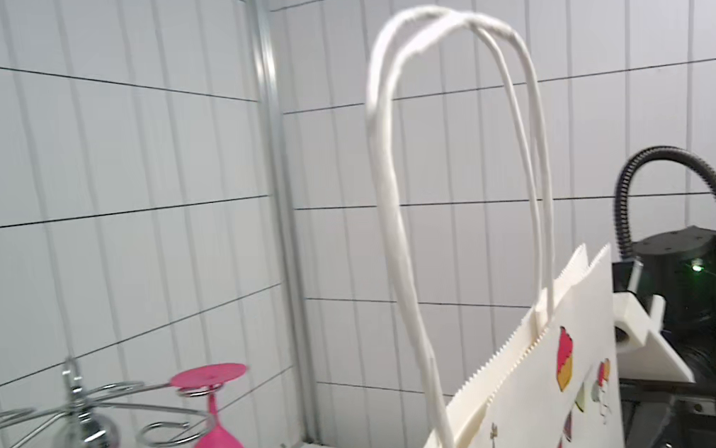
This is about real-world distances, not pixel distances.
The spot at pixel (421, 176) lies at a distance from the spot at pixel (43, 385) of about 0.551 metres.
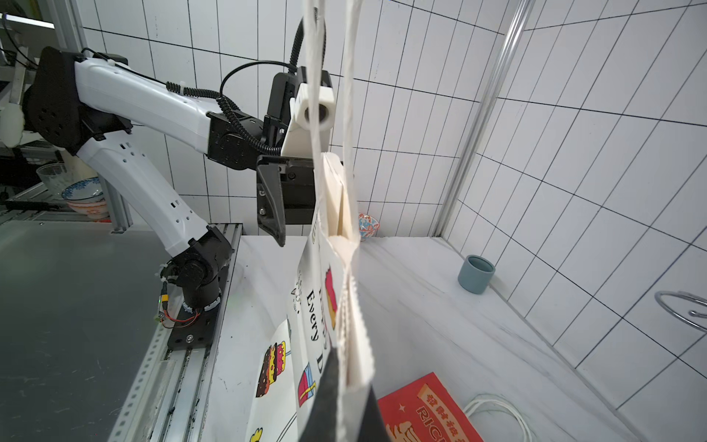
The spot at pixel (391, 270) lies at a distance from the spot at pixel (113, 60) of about 0.600 metres.
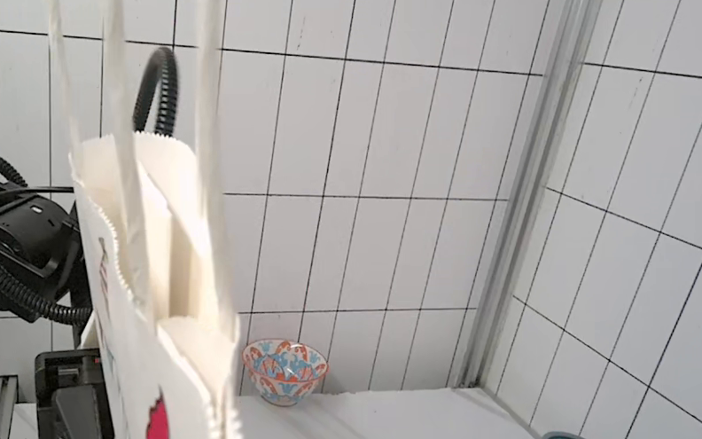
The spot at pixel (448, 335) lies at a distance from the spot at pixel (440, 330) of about 0.020 metres.
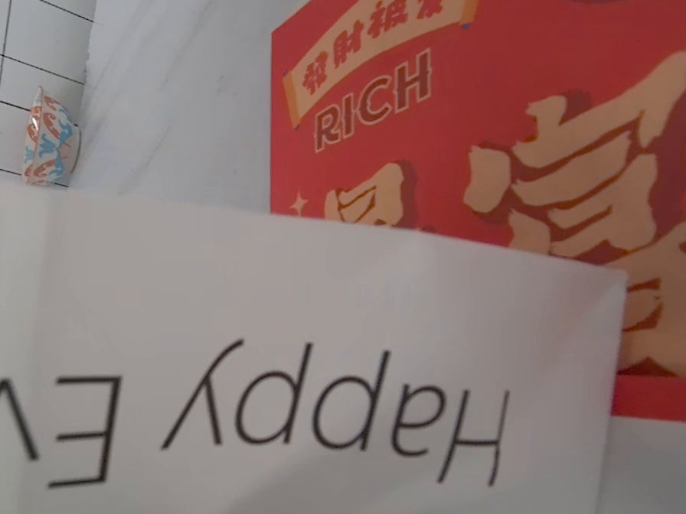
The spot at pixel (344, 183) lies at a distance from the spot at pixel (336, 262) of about 0.129 metres.
